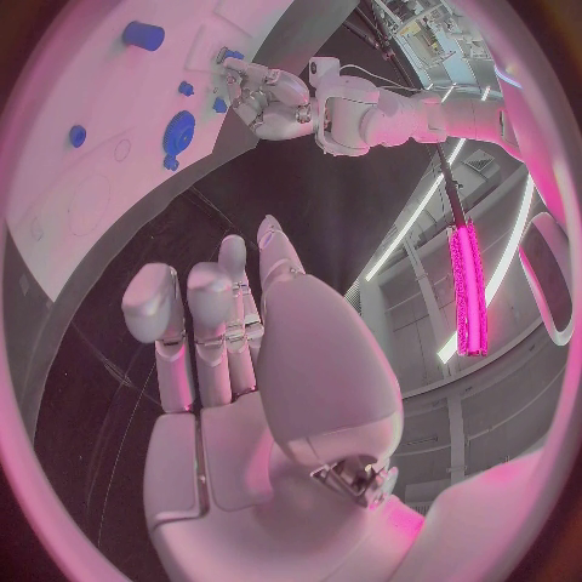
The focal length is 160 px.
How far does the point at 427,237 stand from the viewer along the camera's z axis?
8.099 ft

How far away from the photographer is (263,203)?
3.211ft

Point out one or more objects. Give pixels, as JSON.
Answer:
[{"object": "board", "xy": [73, 147]}]

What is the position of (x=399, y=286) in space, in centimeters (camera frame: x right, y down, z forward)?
(208.3, -5.1, 255.8)

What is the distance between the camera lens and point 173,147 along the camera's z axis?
177 millimetres

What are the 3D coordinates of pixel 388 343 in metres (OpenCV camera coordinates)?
(1.609, 0.668, 2.199)

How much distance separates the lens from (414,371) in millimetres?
1906

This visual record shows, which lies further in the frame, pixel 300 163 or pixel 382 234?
pixel 382 234

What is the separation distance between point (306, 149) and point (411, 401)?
2123mm

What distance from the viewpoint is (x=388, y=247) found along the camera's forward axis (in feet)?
7.355

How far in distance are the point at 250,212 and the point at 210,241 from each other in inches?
11.84

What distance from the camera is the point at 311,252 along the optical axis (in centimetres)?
123.8

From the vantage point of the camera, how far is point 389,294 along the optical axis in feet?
8.749

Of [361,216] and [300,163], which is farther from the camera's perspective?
[361,216]

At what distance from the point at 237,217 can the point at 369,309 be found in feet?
6.583

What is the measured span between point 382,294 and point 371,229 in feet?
6.543

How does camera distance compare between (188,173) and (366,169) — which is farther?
(366,169)

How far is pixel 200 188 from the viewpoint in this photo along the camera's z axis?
70.6 centimetres
